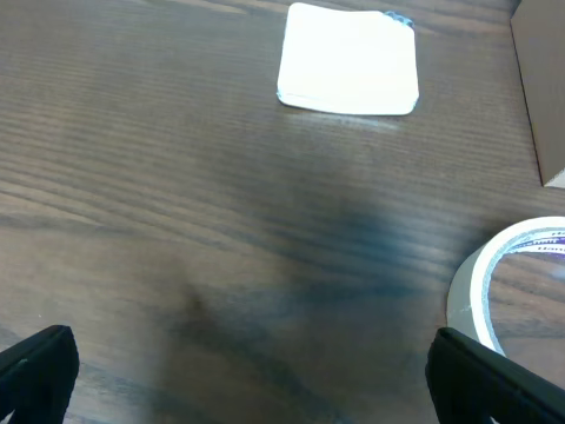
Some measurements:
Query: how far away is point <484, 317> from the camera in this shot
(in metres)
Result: 0.152
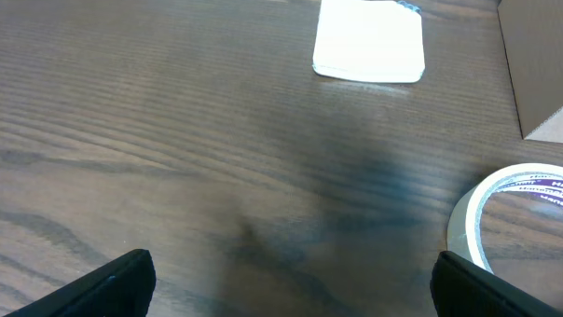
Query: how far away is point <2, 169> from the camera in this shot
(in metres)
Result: 0.213
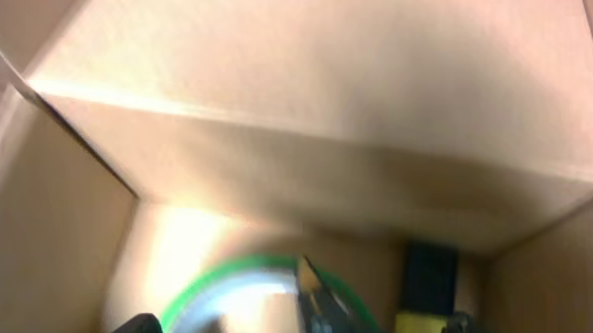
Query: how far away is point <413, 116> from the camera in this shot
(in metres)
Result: 0.134
